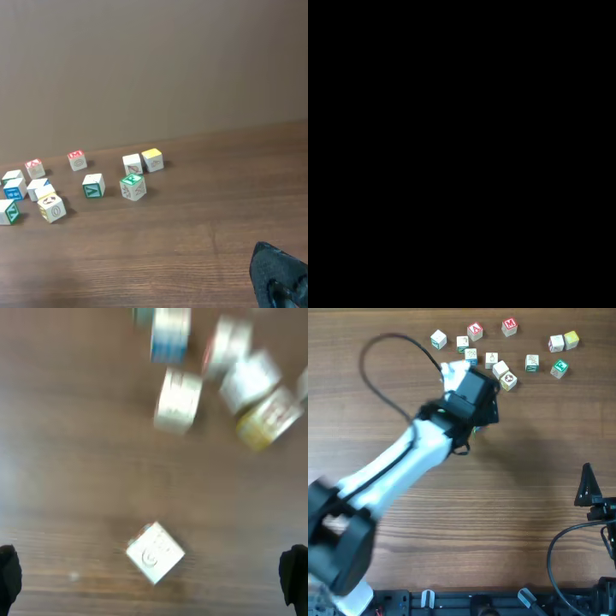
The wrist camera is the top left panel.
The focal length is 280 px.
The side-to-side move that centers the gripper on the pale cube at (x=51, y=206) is 10.1 cm to the left.
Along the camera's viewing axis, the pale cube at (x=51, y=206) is 41.9 cm out.
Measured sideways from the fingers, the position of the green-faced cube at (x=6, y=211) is 17.7 cm to the left.
